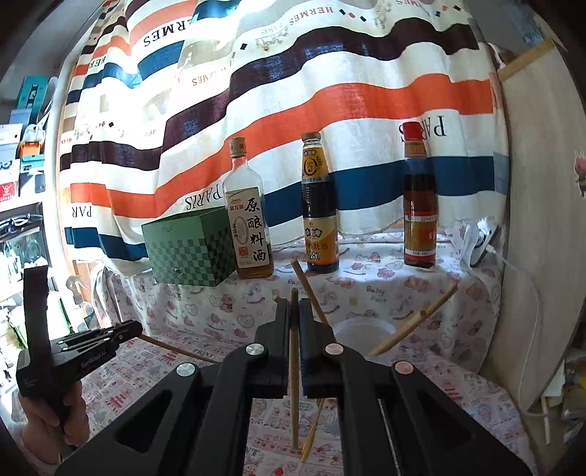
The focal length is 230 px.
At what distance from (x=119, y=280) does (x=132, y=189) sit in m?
0.271

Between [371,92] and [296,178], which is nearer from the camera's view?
[371,92]

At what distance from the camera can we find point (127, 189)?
17.71 inches

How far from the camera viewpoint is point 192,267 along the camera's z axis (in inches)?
15.31

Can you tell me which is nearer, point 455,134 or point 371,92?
point 455,134

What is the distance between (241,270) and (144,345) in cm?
34.1

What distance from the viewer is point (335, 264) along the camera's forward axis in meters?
0.397

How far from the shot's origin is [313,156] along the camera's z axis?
34.7 centimetres

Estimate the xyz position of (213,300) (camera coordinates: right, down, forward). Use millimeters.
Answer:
(-159, 106, 420)

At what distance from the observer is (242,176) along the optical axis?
1.204 feet

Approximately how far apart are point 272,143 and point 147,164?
0.361 metres

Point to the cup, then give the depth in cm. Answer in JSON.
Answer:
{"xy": [363, 330], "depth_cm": 30.8}

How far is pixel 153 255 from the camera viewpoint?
0.409 meters

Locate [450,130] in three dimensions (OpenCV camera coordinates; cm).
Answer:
(24.2, -17.9, 24.9)

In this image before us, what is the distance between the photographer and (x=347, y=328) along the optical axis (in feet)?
1.013

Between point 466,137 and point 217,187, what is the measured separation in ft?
1.643

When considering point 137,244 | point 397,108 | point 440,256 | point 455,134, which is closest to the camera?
point 455,134

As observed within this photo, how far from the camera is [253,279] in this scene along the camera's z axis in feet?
1.332
